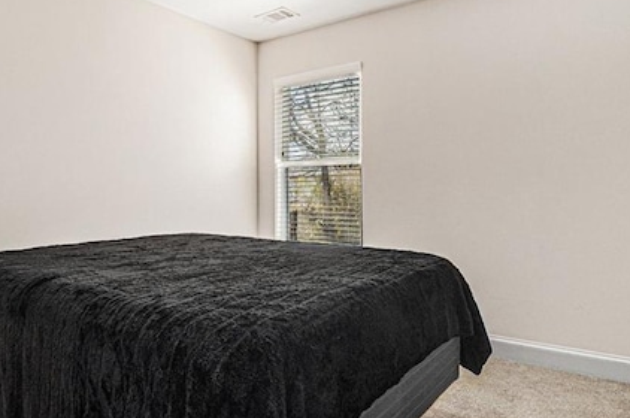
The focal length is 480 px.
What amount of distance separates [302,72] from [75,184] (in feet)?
6.36

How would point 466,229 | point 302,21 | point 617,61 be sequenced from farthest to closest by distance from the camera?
point 302,21 → point 466,229 → point 617,61

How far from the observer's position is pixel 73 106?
2990 mm

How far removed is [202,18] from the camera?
3707 mm

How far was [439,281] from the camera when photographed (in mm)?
2049

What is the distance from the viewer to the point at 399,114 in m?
3.42

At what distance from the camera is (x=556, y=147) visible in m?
2.79

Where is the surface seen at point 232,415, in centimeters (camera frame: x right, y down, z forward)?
(-18, 45, 106)

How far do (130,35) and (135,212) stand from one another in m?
1.20

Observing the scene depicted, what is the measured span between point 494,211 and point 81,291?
2.38 metres

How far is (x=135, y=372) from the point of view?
4.13 feet

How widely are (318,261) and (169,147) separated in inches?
75.8

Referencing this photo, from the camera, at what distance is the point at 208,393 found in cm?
108

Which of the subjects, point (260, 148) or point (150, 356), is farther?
point (260, 148)

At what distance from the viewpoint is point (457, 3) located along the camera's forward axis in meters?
3.15

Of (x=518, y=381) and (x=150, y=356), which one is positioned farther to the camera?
(x=518, y=381)

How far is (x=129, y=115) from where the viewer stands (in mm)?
3296

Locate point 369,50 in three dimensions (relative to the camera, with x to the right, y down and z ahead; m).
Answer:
(0.41, -1.18, 3.57)

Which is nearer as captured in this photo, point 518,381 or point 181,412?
point 181,412

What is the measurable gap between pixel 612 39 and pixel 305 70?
2.19 meters

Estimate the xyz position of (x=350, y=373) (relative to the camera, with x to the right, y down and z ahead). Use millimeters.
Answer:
(102, 475, 1385)

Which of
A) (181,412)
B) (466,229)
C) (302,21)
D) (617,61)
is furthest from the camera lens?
(302,21)

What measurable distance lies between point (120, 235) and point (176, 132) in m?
0.87
